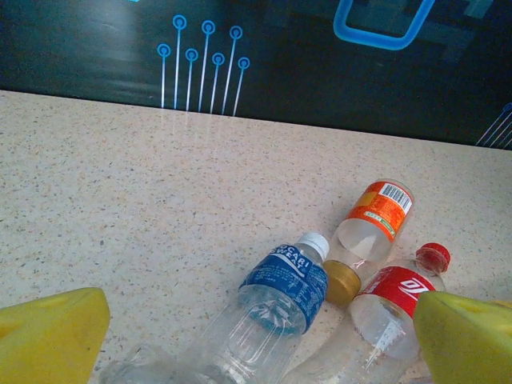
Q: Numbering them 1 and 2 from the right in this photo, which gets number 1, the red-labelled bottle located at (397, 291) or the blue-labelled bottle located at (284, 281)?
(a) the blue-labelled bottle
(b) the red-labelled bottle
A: b
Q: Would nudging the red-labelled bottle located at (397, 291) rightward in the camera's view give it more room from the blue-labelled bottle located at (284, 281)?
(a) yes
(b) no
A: a
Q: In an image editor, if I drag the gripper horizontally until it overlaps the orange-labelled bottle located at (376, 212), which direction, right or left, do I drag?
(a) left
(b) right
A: b
